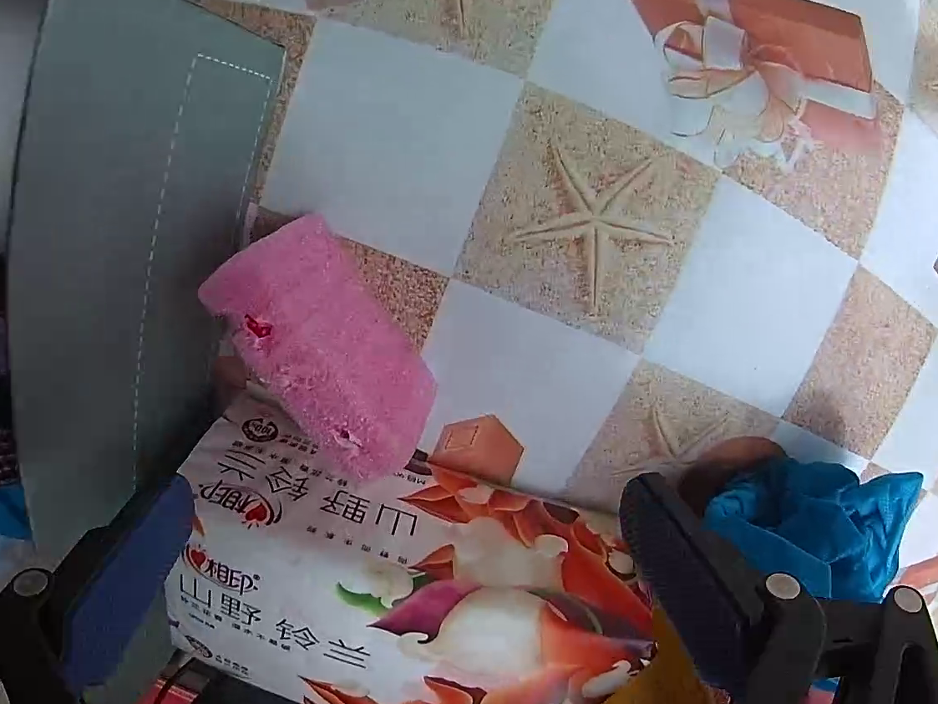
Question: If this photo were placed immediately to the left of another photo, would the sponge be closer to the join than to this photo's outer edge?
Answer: no

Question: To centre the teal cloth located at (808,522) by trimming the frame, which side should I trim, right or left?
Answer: left

